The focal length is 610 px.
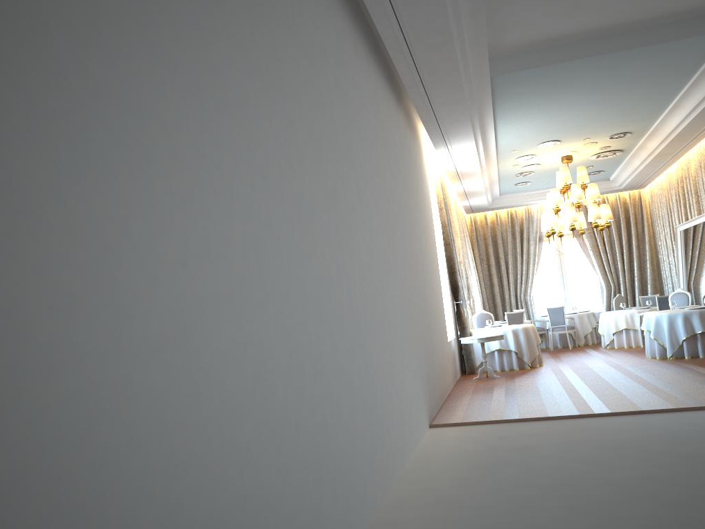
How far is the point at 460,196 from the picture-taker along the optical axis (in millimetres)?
15276

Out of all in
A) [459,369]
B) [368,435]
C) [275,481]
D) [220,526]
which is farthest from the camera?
[459,369]

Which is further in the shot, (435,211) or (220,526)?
(435,211)

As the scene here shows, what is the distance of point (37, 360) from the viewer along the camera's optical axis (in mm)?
1453

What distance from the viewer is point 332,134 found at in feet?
14.8

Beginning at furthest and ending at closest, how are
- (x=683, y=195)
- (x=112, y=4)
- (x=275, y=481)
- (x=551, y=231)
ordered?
(x=683, y=195) > (x=551, y=231) > (x=275, y=481) > (x=112, y=4)

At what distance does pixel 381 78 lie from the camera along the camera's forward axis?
7160 mm

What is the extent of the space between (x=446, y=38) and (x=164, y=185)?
192 inches

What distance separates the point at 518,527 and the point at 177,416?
2.63m

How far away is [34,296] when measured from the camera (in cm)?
147

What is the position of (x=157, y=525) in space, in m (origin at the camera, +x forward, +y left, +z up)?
(1.82, 0.58, -0.78)

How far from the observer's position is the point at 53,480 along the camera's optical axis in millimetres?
1453

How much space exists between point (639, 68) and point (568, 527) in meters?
6.93

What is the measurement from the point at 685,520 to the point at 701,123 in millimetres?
9143

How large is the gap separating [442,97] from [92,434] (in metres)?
7.13

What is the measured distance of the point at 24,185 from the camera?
1483mm

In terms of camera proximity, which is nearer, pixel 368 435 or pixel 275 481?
pixel 275 481

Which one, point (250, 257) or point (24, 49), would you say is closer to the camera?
point (24, 49)

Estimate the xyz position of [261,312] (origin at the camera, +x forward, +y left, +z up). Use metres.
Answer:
(2.80, 0.41, -0.22)

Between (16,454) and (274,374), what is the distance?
1.55 meters

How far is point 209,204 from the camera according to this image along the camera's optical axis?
2426 mm

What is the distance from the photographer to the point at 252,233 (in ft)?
9.25

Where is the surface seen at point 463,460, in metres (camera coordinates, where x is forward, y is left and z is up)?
(5.59, -1.01, -1.78)
